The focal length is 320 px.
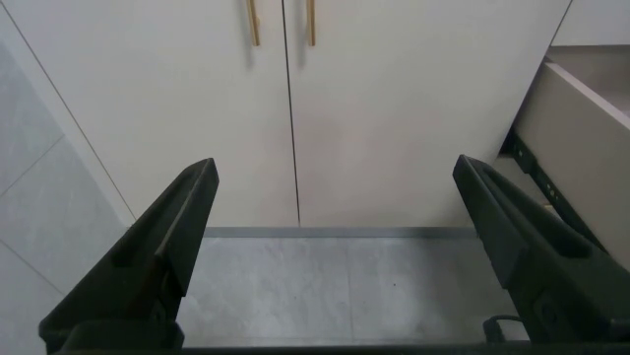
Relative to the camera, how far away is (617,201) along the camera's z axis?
16.40 inches

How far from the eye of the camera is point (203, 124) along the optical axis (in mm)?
606

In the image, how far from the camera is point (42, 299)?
22.21 inches

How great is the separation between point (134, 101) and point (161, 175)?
0.18 metres

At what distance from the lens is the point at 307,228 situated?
2.999 feet

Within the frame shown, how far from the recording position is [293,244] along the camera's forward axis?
0.93 m

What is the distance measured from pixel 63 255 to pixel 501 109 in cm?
88.0

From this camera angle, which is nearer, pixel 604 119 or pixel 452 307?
pixel 604 119

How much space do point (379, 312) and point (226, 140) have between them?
0.54m

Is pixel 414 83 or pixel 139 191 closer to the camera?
pixel 414 83

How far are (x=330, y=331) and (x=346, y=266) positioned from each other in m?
0.18

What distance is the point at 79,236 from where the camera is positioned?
657 mm

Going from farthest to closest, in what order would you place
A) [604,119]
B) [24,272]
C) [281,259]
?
[281,259] → [24,272] → [604,119]

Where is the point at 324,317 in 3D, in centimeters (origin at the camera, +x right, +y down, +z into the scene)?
(2.5, 32.9, 77.7)

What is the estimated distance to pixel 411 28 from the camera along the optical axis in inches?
19.09

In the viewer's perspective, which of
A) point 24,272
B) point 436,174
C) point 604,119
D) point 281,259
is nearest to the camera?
point 604,119

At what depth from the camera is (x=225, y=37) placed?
49.3 centimetres

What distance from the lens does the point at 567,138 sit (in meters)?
0.50

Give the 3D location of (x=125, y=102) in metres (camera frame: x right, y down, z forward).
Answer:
(-0.338, -0.143, 0.568)

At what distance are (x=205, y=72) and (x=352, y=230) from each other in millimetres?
589

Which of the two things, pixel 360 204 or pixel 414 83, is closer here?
pixel 414 83

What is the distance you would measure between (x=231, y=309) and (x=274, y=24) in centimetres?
65.3

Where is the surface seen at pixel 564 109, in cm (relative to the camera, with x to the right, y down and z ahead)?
(39.7, -11.4, 49.9)
